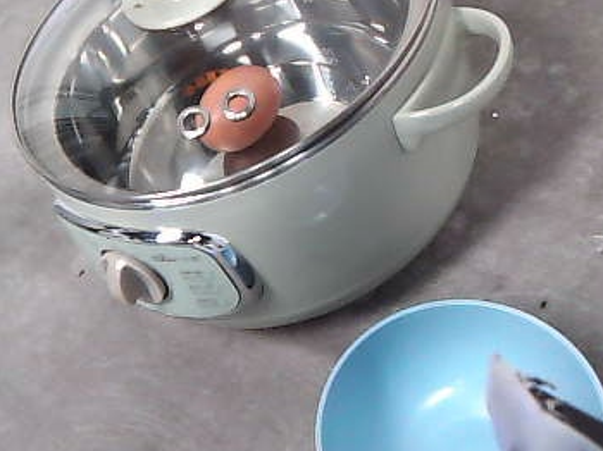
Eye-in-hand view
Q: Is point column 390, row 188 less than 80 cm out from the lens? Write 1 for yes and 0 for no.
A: 1
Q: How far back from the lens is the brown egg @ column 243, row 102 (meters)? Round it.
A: 0.44 m
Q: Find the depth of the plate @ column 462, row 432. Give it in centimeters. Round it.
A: 37 cm
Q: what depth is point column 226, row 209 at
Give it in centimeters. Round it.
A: 34 cm
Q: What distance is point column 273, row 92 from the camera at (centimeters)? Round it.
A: 45 cm
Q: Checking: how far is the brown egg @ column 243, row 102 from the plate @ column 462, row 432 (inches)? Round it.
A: 8 in
